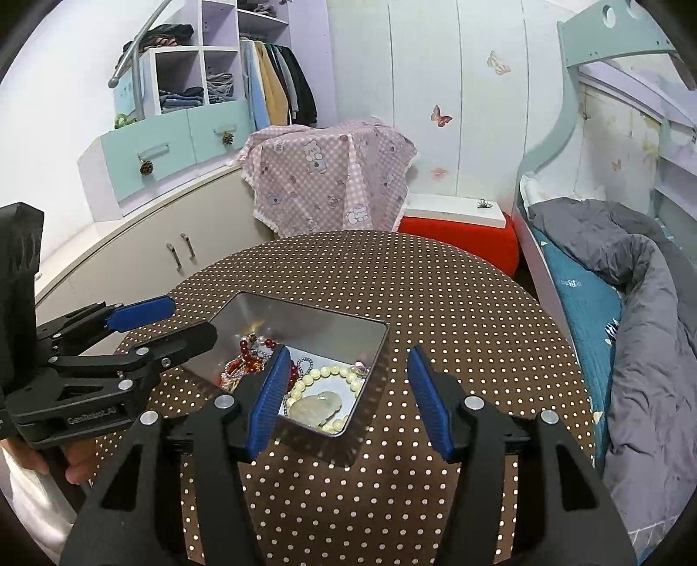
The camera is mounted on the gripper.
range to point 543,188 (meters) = 1.139
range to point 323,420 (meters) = 0.185
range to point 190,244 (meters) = 0.791
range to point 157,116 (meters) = 0.609
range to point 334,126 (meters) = 1.396
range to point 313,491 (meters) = 0.147
